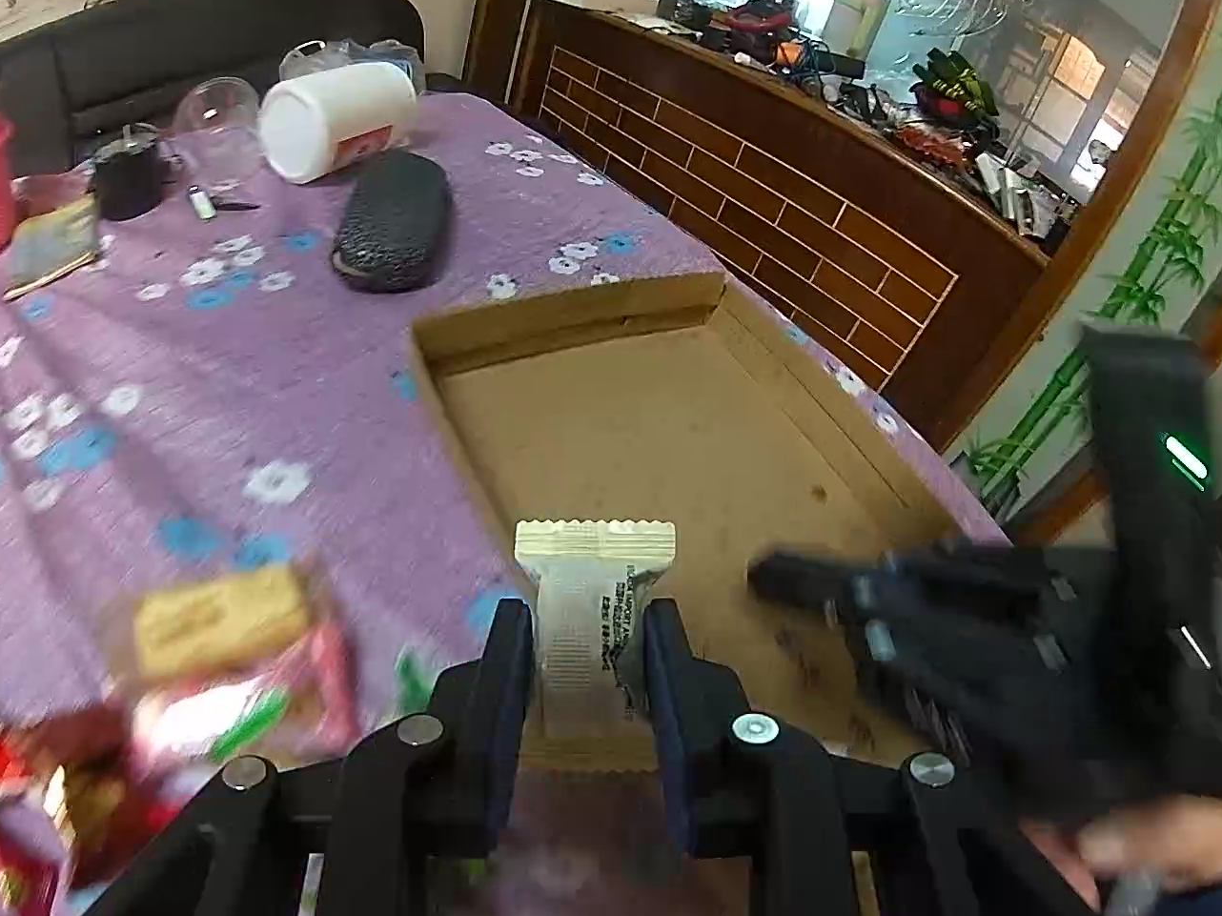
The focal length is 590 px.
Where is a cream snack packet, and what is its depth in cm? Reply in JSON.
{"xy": [596, 633], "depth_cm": 11.1}
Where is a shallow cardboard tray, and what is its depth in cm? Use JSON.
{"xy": [495, 331], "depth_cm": 28.1}
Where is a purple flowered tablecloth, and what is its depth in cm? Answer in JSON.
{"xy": [113, 414], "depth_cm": 21.4}
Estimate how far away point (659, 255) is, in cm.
38.8
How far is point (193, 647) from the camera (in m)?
0.159
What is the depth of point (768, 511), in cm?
28.0
